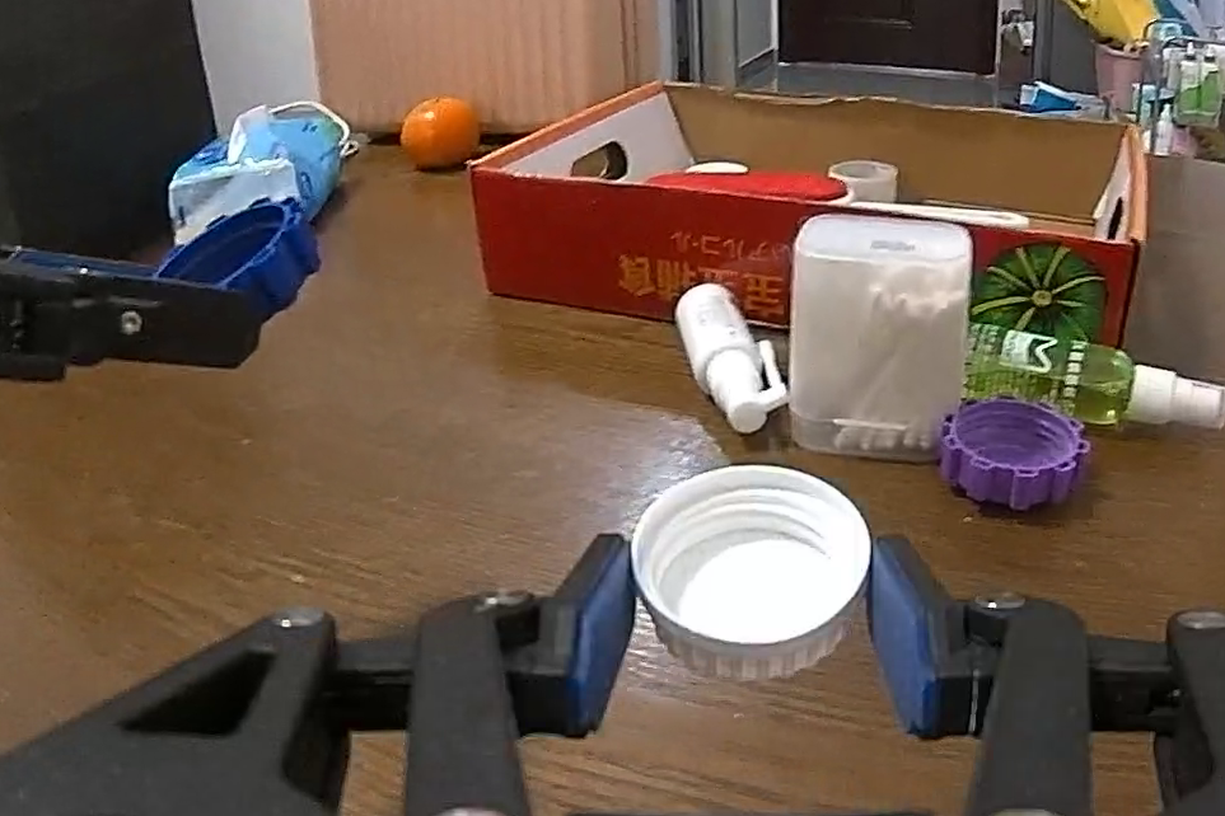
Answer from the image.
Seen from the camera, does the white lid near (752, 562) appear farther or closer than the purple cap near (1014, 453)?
Closer.
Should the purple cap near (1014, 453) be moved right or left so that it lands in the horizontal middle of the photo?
Left.
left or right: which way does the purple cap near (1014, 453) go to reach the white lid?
Left.
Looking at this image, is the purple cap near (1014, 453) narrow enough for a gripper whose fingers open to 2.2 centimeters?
No.
